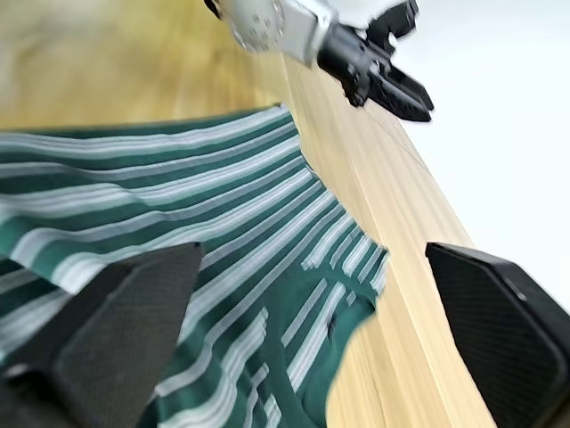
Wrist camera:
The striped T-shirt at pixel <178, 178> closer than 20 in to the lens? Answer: Yes.
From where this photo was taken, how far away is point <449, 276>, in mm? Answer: About 86 mm.
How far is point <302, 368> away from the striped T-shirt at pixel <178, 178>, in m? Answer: Looks like 0.179 m.
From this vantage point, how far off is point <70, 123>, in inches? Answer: Roughly 7.1 in.
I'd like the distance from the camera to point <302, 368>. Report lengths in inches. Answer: The depth is 8.1 in.
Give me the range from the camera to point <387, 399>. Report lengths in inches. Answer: Approximately 9.3 in.
